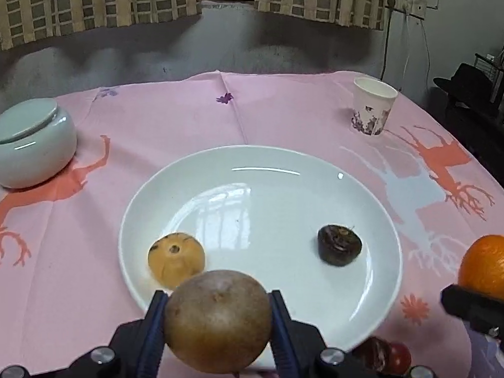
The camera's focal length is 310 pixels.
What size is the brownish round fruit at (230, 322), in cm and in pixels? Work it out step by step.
Physical size ~ 3.7 cm
Edge pixels: (164, 322), (271, 322)
Size in the image = 271 - 164 = 107 px
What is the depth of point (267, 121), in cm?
44.7
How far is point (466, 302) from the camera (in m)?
0.113
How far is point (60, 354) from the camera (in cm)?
20.8
